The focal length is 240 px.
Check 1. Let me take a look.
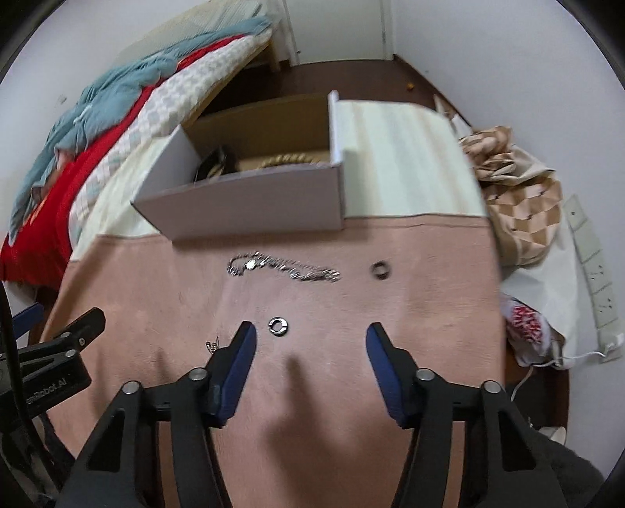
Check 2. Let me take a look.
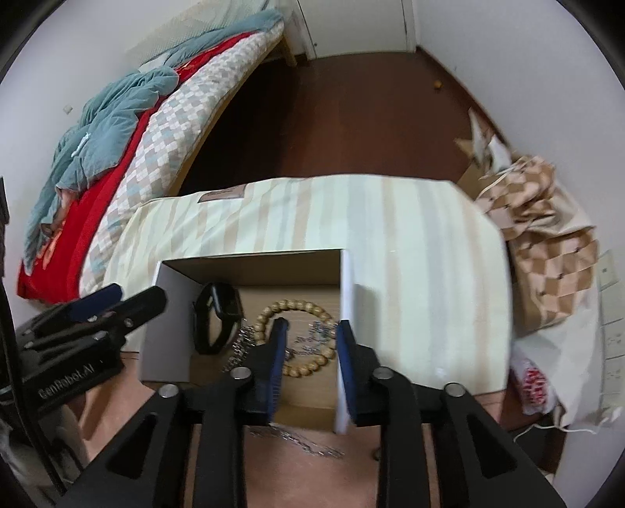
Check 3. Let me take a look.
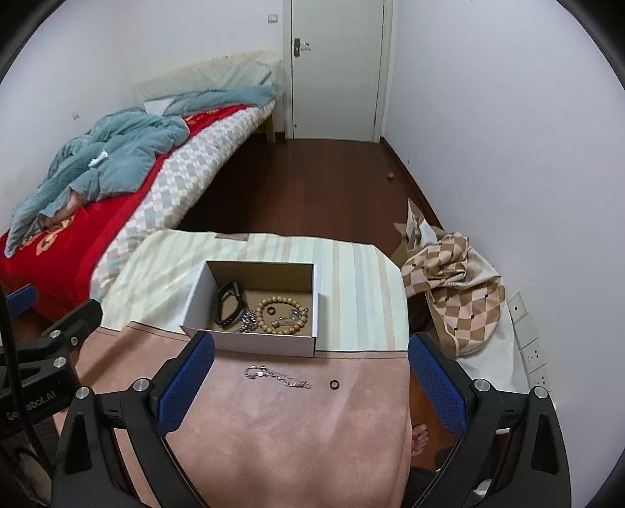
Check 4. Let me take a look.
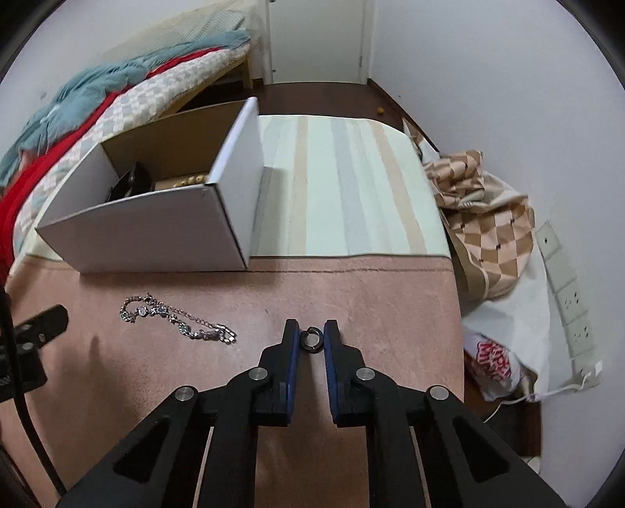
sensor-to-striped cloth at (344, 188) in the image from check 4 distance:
19.2cm
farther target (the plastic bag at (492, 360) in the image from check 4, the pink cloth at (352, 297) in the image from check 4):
the plastic bag
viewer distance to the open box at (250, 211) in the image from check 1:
18.0cm
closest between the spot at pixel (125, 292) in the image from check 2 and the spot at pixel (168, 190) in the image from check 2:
the spot at pixel (125, 292) in the image from check 2
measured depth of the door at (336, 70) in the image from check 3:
161.1cm
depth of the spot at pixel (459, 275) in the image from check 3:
65.5cm
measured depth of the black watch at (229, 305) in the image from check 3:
38.4cm
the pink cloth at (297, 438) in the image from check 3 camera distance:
25.1cm
